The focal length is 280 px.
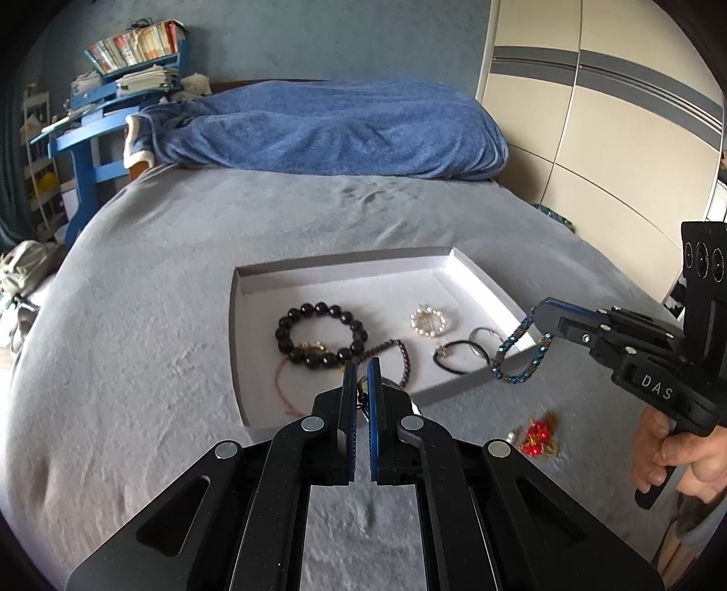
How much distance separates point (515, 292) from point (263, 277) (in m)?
0.355

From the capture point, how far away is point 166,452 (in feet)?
0.493

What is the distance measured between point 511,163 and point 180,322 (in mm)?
1859

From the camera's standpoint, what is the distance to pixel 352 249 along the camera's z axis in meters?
0.419

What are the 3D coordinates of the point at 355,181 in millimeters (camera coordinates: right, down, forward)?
(-22, -331, 730)

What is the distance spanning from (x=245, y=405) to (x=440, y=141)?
968 millimetres

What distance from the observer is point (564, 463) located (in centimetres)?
17.4

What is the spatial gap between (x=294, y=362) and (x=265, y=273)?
0.380 feet

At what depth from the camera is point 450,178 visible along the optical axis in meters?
0.929

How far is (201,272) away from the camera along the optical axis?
32.5 cm

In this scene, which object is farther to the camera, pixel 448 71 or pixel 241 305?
pixel 448 71

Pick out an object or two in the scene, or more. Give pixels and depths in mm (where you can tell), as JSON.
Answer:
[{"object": "ornament", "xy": [540, 433], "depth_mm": 190}, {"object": "blue blanket", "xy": [327, 127], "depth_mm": 772}, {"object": "dark bead bracelet", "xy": [320, 334]}, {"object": "black cord", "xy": [454, 358]}, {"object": "pearl ring bracelet", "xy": [427, 322]}, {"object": "white tray", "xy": [341, 266], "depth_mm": 332}]

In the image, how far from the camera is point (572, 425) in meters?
0.206

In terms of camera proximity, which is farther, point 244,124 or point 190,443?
point 244,124

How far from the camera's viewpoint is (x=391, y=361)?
0.841ft

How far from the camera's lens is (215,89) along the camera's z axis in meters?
1.022

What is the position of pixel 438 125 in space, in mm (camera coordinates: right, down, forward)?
(267, -627, 834)

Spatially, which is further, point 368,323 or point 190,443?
point 368,323
